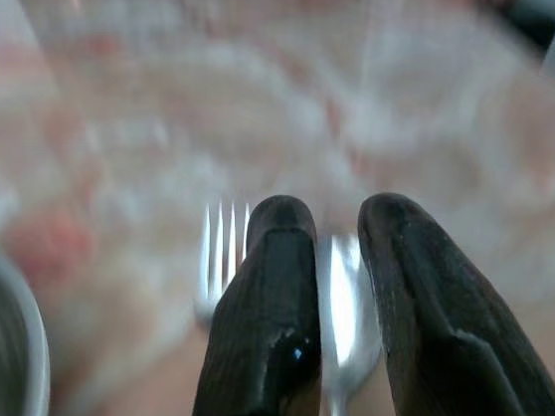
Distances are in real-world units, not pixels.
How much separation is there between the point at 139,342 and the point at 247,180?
10.2 centimetres

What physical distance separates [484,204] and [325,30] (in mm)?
250

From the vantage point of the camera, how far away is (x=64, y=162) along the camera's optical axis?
22.9 cm

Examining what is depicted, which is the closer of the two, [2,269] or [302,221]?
[302,221]

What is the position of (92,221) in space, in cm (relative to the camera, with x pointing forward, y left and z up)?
(19.5, 9.3, -0.7)

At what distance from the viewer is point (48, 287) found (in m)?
0.17

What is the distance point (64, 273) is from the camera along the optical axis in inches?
6.79

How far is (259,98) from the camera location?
282mm

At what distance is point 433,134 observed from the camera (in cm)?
25.0

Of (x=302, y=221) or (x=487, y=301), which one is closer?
(x=487, y=301)

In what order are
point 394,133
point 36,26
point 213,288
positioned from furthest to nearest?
point 36,26
point 394,133
point 213,288

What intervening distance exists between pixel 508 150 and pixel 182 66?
0.24 meters

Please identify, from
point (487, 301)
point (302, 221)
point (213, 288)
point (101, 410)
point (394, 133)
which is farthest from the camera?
point (394, 133)

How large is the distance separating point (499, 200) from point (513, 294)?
61mm

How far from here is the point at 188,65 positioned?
1.053ft

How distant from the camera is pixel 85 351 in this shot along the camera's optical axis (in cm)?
14.4

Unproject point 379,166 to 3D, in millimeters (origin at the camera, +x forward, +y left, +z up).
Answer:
(226, -58, 23)

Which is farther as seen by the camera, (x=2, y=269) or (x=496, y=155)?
(x=496, y=155)

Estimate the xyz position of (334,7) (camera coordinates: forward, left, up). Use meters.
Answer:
(0.428, -0.062, 0.217)

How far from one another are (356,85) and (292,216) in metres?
0.24

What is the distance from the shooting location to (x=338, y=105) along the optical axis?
0.28m

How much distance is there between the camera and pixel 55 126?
256 millimetres

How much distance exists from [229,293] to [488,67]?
1.118ft
